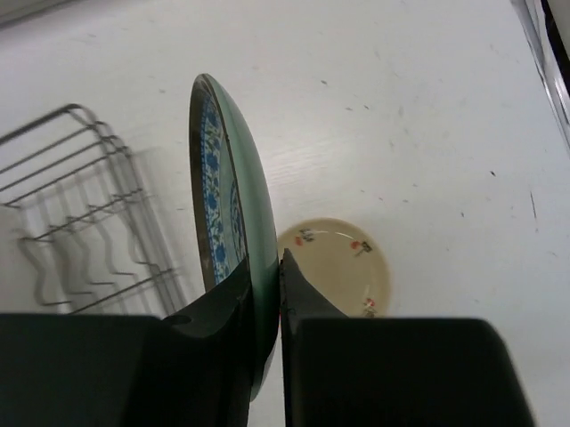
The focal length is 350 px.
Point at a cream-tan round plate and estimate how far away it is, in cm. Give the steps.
Pixel: (339, 258)
Endpoints: (299, 223), (388, 304)
Span in pixels = √((388 - 299)² + (304 - 223)²) = 120 px
Actual span ≈ 13.9 cm
Depth = focal length × actual span / span in pixels = 350 × 13.9 / 120 = 40.5 cm
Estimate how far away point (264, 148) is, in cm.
43.7
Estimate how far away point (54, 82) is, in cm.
48.5
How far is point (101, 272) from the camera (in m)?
0.455
